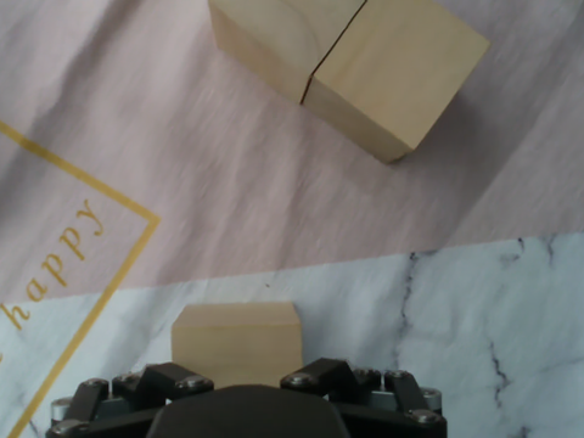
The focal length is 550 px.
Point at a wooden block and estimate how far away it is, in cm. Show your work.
Position in the image: (405, 55)
Edges: (343, 35), (444, 107)
Apparent span = sqrt((444 - 343)^2 + (107 - 35)^2) = 124 px
Actual span ≈ 5.8 cm
Depth = focal length * actual span / apparent span = 550 * 5.8 / 124 = 25.7 cm
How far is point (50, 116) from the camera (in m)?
0.309
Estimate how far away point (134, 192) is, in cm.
31.0
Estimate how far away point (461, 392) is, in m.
0.311
